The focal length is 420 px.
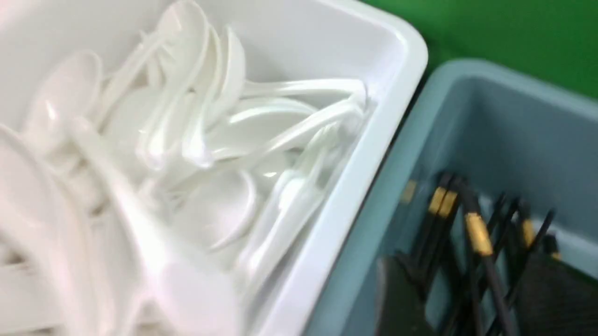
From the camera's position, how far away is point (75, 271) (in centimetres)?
21.4

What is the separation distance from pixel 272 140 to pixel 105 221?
0.369 ft

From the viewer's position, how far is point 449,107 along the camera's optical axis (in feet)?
0.864

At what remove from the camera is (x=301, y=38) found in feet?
0.995

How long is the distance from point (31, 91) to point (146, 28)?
9.4 centimetres

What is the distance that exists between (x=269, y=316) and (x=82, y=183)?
0.139m

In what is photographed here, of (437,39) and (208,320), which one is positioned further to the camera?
(437,39)

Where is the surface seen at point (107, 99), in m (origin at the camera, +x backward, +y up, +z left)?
(-0.275, 0.050, 0.129)

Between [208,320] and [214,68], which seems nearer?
[208,320]

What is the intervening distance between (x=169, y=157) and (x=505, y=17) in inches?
8.57

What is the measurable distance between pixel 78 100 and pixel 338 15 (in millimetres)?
174

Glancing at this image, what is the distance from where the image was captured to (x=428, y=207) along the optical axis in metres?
0.304

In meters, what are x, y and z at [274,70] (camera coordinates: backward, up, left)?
(-0.336, 0.083, 0.027)

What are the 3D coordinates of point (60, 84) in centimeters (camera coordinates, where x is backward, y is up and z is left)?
(-26.6, 5.7, 15.5)

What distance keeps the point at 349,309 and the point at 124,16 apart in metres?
0.252

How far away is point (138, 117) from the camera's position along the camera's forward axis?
27.6 cm

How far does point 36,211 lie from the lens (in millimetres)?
222

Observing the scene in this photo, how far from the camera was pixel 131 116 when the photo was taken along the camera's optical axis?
0.275m

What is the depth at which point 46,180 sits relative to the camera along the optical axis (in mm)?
226

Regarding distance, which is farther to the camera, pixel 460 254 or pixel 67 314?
pixel 460 254

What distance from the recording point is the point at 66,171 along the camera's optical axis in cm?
24.4
